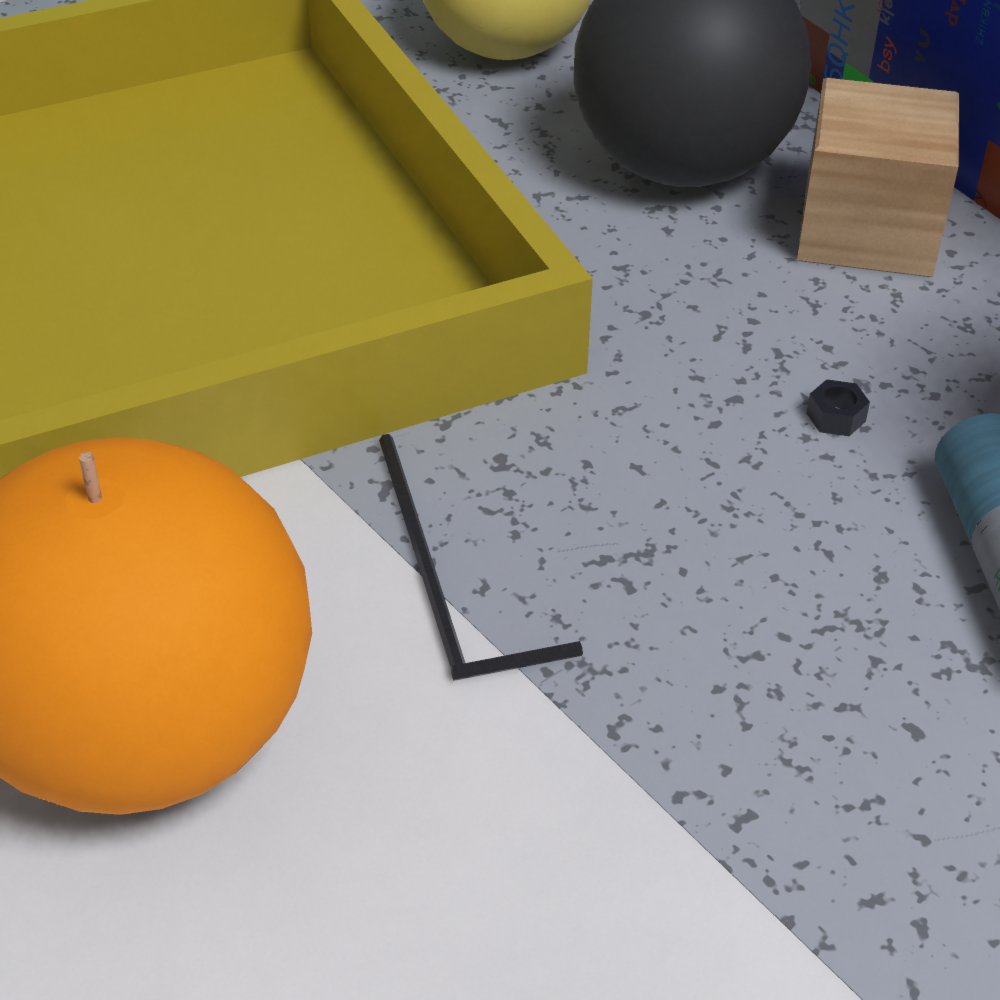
> Camera distance of point (42, 51)?
About 20.2 inches
> Camera distance of the nut near (837, 399)?
About 16.9 inches
> Camera distance of point (812, 107)?
About 21.0 inches
> Camera distance of the hex key near (439, 598)?
About 14.9 inches
> Camera distance of point (487, 300)?
About 16.2 inches
> Camera distance of the cube near (880, 177)?
About 17.8 inches
> What's the depth of point (840, 114) in this frame?
About 18.1 inches
> Is point (228, 458) more remote from the camera than point (714, 169)?
Nope
